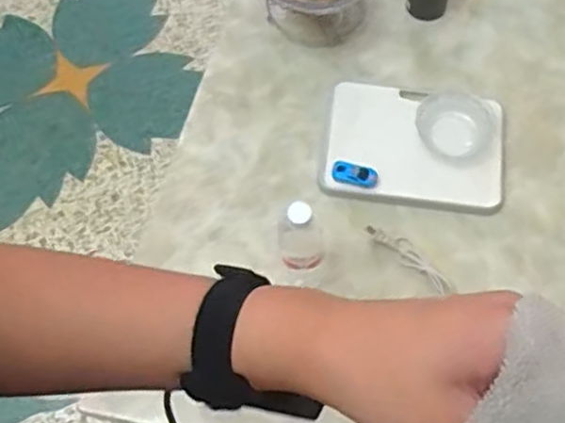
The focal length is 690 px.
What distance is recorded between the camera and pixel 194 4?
6.334ft

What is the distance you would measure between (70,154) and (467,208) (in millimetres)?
1074

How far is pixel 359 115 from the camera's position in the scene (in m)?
1.161

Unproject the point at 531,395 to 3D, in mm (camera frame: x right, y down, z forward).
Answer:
(98, 72, 269)

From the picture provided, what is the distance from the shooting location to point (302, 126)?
46.67 inches

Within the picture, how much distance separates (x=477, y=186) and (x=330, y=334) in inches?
32.59

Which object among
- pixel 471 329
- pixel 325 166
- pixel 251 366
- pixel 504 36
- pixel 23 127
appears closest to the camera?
pixel 471 329

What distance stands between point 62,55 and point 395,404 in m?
1.769

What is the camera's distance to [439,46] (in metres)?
1.262

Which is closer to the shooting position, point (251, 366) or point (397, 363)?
point (397, 363)

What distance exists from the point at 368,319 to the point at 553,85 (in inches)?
40.68

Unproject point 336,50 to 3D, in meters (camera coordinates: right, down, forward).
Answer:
(0.100, -0.297, 1.251)

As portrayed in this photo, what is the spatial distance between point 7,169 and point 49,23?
447 millimetres

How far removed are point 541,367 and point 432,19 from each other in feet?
3.667

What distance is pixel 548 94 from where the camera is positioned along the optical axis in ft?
3.937

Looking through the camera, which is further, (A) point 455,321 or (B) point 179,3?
(B) point 179,3

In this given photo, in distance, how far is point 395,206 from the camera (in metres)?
1.106

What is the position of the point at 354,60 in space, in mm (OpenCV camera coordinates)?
(132, -277, 1246)

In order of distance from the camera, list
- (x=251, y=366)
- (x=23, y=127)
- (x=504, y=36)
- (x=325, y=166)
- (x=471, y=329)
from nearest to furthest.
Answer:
(x=471, y=329) → (x=251, y=366) → (x=325, y=166) → (x=504, y=36) → (x=23, y=127)

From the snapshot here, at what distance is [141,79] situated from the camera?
72.12 inches

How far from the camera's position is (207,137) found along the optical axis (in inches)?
47.46

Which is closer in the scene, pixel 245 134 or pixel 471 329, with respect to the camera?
pixel 471 329

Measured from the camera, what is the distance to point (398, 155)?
1119mm
